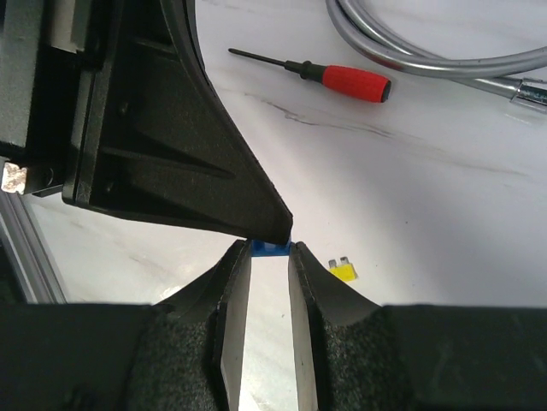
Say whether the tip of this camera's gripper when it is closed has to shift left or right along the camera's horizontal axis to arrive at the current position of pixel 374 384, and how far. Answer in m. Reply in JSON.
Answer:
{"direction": "right", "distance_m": 0.017}

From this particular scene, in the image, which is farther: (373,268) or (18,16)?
(373,268)

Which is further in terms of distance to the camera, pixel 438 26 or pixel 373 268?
pixel 438 26

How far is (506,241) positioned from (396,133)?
11.6cm

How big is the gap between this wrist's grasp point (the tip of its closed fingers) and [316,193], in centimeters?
14.4

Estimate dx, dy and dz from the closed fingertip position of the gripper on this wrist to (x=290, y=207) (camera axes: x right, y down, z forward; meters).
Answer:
(0.018, -0.018, 0.138)

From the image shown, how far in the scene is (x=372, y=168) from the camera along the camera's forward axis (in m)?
0.278

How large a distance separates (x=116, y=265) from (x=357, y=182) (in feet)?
0.760

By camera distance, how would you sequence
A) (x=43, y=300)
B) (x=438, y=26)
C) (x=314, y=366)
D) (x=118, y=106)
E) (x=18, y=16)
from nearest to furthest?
(x=314, y=366) < (x=18, y=16) < (x=118, y=106) < (x=438, y=26) < (x=43, y=300)

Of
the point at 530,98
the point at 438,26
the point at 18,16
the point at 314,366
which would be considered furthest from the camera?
the point at 438,26

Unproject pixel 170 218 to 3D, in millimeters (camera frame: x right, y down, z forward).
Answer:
(-41, 4, 130)

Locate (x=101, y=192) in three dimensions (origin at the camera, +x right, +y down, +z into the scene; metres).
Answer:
(-0.064, -0.006, 0.123)

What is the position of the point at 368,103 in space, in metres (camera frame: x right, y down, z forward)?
(0.081, -0.091, 0.292)

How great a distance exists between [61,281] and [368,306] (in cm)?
33.9

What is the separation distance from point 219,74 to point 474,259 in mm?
280

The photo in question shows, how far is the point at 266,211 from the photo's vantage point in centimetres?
13.9

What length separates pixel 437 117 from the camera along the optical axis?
27.5cm

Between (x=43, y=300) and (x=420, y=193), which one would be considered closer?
(x=420, y=193)

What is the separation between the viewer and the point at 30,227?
34.8cm

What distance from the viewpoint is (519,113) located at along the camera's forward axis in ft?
0.855

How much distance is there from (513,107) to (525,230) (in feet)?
0.323

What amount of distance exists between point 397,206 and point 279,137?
0.119 metres

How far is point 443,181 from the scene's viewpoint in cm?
26.2

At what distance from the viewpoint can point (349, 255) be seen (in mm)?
266

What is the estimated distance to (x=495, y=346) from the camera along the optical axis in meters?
0.031

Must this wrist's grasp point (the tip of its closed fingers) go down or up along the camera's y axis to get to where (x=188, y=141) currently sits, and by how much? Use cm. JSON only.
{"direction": "up", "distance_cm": 4.3}

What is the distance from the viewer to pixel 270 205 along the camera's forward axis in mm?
139
